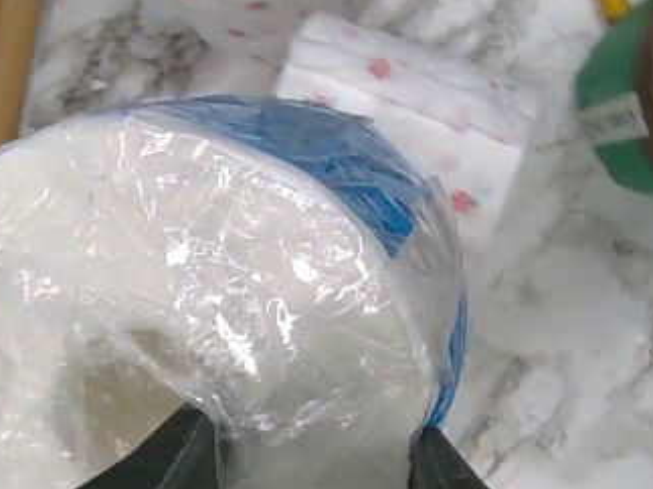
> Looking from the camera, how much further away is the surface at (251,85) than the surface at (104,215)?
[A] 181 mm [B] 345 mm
B
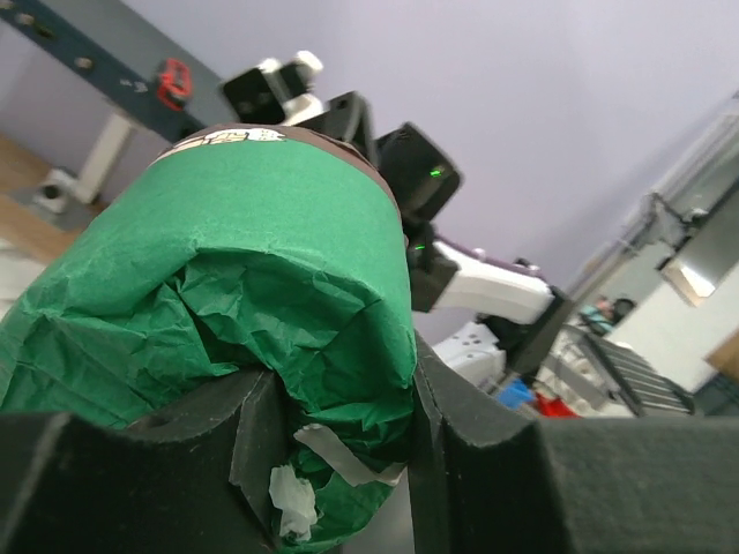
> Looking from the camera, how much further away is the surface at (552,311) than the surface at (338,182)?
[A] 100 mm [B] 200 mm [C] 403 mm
C
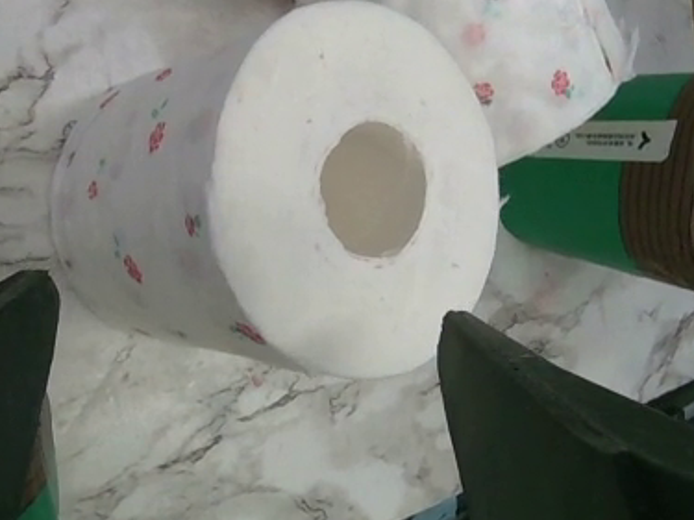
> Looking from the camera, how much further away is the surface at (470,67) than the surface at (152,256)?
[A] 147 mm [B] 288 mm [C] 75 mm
C
